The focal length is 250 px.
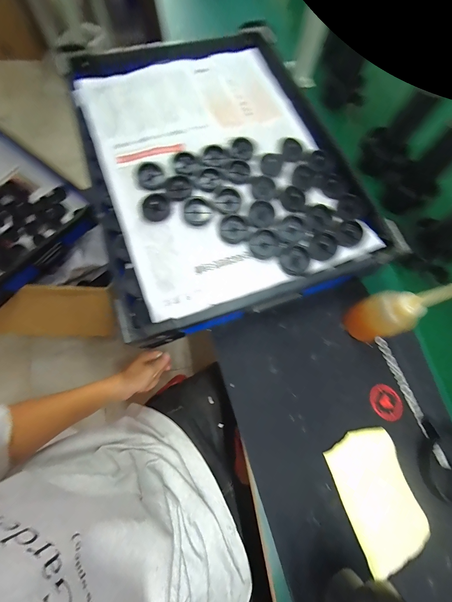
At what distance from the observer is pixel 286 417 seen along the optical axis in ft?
1.262

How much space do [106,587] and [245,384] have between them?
0.258 m

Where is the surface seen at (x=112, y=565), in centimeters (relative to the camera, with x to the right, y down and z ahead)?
(-11.7, 27.2, 25.4)

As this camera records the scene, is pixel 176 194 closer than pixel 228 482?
Yes

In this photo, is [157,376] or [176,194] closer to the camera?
[176,194]

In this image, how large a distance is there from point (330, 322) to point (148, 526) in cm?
38.5

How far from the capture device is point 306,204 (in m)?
0.430

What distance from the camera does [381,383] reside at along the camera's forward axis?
1.333 ft

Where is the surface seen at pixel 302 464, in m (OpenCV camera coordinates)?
(0.113, 0.242, 0.365)

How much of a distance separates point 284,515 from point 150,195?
529mm

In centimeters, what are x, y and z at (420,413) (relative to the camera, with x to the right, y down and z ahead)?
(30.9, 17.8, 39.3)

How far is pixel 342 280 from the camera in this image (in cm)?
44.7

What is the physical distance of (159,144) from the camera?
0.467m

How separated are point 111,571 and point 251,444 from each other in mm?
207

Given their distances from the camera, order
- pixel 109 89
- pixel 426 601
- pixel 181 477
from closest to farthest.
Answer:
pixel 426 601 < pixel 181 477 < pixel 109 89

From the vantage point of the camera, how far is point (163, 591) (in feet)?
1.023

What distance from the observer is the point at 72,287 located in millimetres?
929

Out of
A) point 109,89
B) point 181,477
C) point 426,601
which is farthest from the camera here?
point 109,89

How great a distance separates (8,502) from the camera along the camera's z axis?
226 millimetres

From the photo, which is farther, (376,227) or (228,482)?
(228,482)

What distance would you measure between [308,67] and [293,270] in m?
0.607

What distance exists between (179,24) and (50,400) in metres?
1.233

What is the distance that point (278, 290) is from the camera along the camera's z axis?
1.232 ft
